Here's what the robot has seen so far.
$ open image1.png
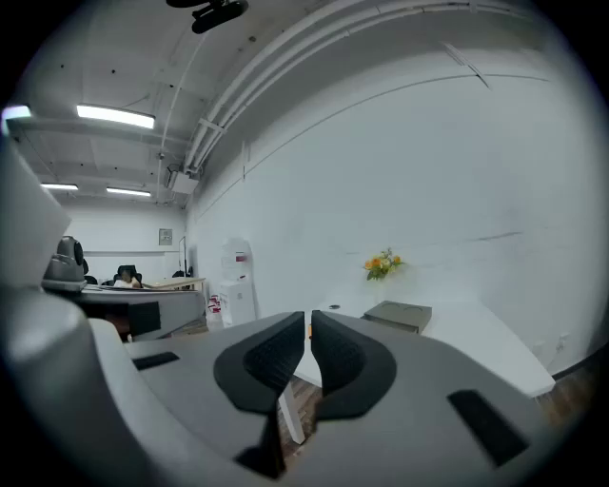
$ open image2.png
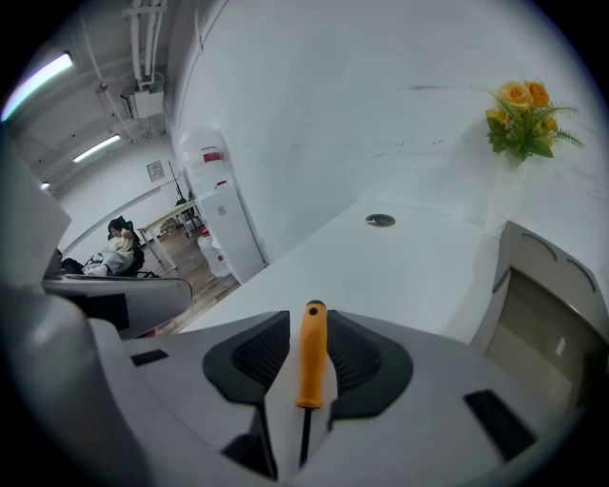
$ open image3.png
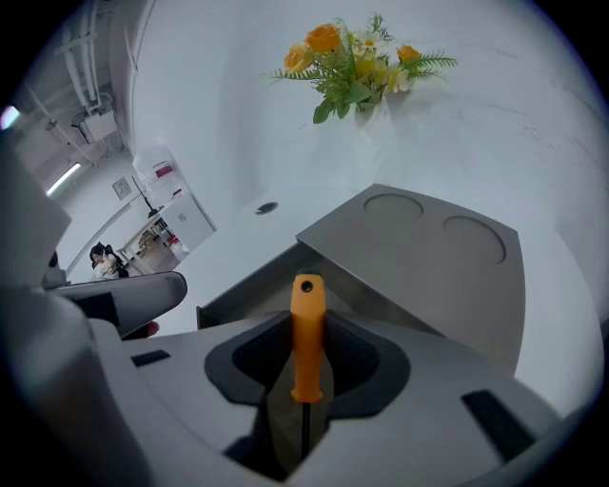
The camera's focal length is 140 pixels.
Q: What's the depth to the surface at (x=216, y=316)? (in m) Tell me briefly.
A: Close to 0.156 metres.
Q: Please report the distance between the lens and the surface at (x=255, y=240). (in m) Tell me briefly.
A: The camera is 0.287 metres from the surface at (x=255, y=240).
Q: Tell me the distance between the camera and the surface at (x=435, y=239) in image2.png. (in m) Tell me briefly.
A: 0.213 metres, roughly.
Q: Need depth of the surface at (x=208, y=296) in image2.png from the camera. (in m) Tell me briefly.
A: Approximately 1.199 metres.
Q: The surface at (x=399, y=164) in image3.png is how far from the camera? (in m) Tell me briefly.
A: About 0.244 metres.
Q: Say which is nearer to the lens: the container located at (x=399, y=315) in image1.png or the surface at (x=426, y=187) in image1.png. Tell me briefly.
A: The container located at (x=399, y=315) in image1.png is in front.
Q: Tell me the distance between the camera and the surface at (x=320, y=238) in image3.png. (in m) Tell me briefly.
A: Depth: 0.159 metres.
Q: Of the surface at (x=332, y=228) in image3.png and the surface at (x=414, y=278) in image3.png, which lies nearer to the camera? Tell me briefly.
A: The surface at (x=414, y=278) in image3.png, it seems.
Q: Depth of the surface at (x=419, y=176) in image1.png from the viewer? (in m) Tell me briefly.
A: Its depth is about 0.597 metres.
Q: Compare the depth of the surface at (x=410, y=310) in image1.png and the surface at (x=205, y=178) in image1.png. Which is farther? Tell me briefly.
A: The surface at (x=205, y=178) in image1.png, it's more distant.
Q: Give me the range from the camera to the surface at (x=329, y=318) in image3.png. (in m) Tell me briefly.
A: Its depth is about 0.094 metres.
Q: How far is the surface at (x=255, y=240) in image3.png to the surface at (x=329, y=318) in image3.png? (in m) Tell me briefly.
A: About 0.236 metres.
